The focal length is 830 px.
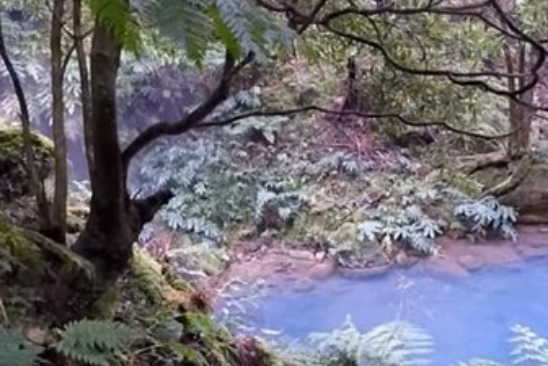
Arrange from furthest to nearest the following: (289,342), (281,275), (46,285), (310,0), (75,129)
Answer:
(75,129) > (281,275) > (289,342) > (310,0) > (46,285)

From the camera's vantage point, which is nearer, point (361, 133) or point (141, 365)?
point (141, 365)

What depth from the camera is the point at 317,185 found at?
30.7ft

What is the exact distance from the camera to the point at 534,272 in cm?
793

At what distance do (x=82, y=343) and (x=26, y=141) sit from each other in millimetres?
1404

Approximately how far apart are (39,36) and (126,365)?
3.12 metres

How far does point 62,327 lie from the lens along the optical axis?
8.67 ft

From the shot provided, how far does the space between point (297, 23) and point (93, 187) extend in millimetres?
856

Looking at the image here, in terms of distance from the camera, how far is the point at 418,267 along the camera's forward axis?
807 centimetres

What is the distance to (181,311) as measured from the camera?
3.65 m

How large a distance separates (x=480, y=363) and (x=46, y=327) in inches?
117

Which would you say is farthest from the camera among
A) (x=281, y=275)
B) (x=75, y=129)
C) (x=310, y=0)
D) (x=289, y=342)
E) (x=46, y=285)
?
(x=75, y=129)

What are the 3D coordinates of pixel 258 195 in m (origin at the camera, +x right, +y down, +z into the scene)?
(-0.16, 0.13, 9.09)

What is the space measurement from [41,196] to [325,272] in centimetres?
479

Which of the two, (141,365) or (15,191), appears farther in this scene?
(15,191)

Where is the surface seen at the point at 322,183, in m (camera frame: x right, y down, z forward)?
(0.55, 0.01, 9.38)

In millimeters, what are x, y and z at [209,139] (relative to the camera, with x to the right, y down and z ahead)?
(-765, -521, 10234)

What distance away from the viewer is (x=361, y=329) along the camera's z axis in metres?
6.49

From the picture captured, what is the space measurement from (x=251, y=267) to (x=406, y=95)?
15.6 ft

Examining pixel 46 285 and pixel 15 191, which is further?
pixel 15 191

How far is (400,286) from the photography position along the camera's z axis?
7605 millimetres

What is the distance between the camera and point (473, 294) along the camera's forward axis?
24.6 ft

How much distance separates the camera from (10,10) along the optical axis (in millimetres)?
7183
